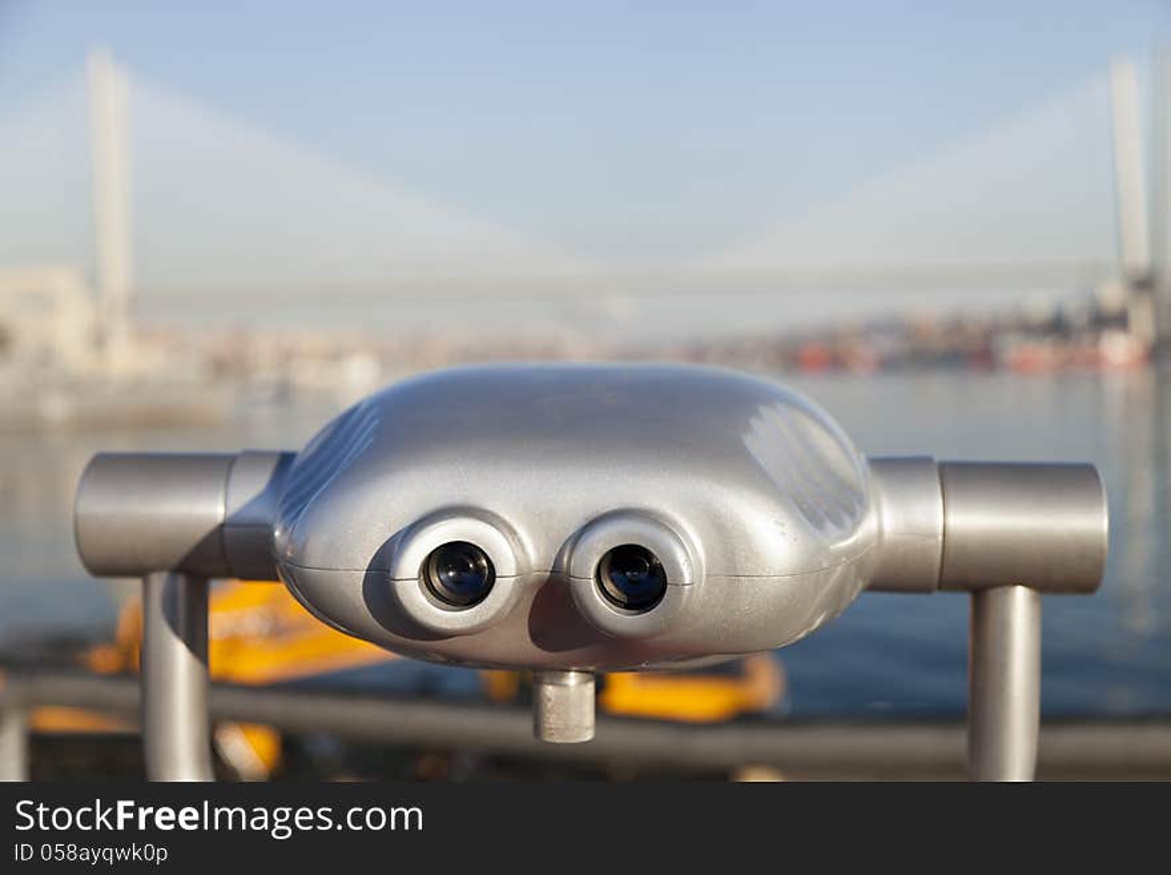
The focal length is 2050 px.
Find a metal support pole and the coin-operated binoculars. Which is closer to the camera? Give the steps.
Metal support pole: pixel (176, 678), depth ~ 94.9 cm
Coin-operated binoculars: pixel (587, 541), depth ~ 76.2 cm
Comparison: 76.2 < 94.9
Closer: coin-operated binoculars
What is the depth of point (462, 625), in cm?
77.8
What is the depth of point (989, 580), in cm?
89.6
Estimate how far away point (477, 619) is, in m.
0.777
